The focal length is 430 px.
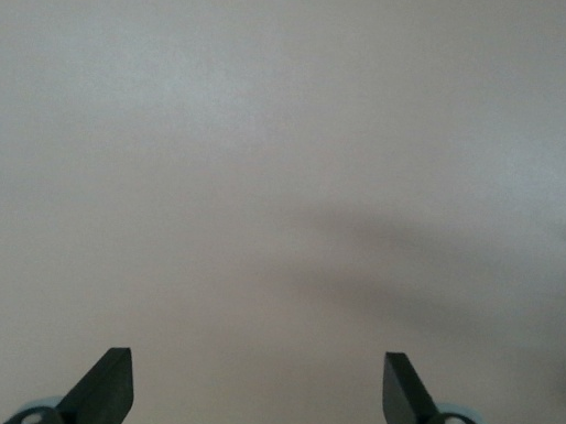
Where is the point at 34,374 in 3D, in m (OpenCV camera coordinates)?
(-0.385, 0.253, 0.656)

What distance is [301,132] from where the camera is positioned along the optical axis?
59.8 cm

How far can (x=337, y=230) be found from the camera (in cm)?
61.4

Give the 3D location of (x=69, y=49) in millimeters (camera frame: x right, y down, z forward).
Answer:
(-295, -226, 590)

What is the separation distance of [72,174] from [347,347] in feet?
1.562

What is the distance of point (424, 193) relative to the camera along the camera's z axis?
1.982 ft

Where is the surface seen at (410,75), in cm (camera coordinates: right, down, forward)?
(17.4, -18.7, 58.4)

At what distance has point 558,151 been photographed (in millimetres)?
592

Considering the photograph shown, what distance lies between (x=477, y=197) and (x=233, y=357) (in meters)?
0.427

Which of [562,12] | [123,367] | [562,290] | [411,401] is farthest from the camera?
[562,290]

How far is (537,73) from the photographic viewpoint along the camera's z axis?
22.80 inches

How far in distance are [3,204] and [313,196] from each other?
452 millimetres

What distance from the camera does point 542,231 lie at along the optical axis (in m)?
0.608

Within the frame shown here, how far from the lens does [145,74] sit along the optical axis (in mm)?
592

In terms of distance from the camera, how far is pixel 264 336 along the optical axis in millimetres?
638

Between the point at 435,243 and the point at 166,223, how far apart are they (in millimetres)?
390

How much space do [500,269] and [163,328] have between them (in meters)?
0.506

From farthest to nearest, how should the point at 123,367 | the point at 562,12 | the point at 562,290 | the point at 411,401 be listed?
the point at 562,290 → the point at 562,12 → the point at 123,367 → the point at 411,401

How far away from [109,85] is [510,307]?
2.166ft

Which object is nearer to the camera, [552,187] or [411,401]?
[411,401]

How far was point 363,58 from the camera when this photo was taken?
0.583 meters

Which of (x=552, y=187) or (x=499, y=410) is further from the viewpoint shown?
(x=499, y=410)

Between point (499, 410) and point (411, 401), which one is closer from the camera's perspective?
point (411, 401)
